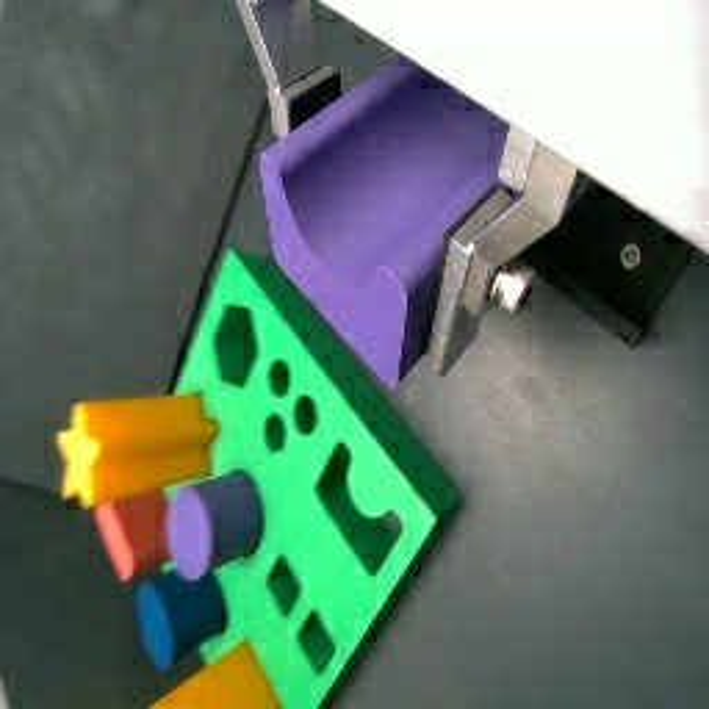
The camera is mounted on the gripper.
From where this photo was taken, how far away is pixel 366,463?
11.2 inches.
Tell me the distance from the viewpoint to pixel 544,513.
10.7 inches.
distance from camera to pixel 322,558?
12.0 inches.
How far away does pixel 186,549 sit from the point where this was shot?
12.2 inches.
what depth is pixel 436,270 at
4.7 inches.
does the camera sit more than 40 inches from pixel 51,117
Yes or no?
No.
